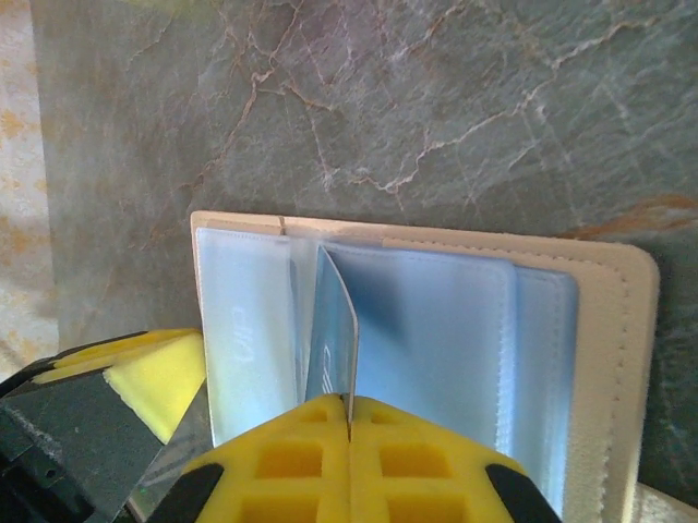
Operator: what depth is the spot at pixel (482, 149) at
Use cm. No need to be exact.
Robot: About 9 cm.
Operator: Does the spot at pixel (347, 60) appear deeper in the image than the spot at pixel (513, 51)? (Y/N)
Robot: Y.
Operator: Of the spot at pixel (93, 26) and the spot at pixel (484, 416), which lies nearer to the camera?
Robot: The spot at pixel (484, 416).
